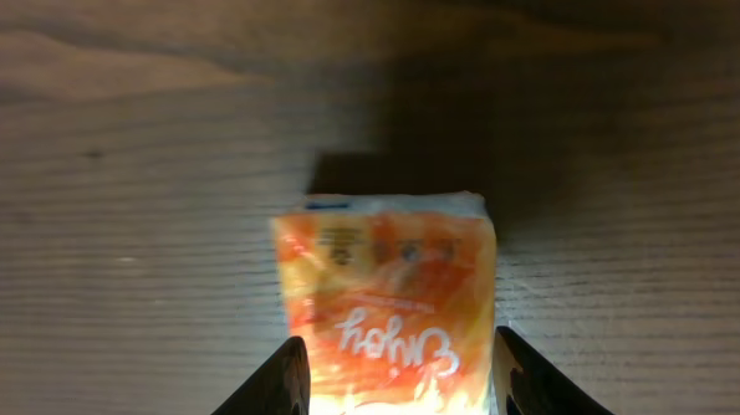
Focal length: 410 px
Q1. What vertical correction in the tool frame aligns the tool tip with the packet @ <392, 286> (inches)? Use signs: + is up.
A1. 0.7

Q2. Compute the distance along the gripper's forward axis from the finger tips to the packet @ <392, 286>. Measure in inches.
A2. 0.3

